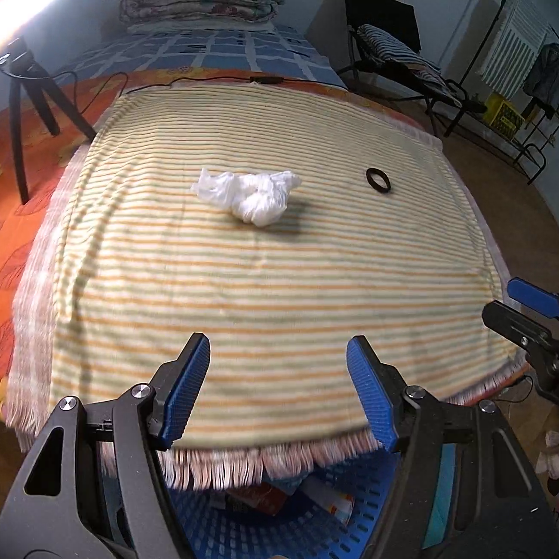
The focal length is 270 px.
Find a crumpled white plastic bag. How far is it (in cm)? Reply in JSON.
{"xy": [249, 193], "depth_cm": 22.2}
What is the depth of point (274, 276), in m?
0.220
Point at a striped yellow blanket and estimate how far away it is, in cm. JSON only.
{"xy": [257, 301], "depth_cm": 20.7}
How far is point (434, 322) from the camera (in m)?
0.238
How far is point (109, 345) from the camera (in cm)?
16.3
